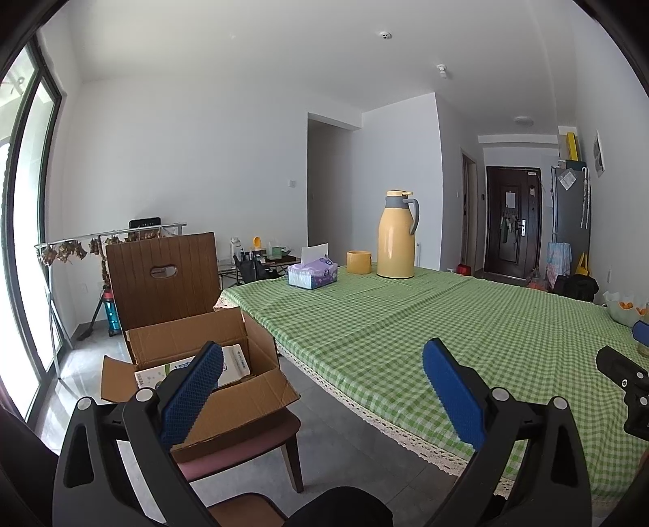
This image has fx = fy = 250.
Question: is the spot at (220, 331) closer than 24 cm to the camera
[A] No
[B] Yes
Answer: [A] No

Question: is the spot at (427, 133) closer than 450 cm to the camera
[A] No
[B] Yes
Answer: [B] Yes

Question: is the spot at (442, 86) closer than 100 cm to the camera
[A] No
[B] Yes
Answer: [A] No

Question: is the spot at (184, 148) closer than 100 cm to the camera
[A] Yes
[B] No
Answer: [B] No

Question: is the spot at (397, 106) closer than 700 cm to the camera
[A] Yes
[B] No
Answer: [A] Yes

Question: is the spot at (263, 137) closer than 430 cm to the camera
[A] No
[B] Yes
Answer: [B] Yes

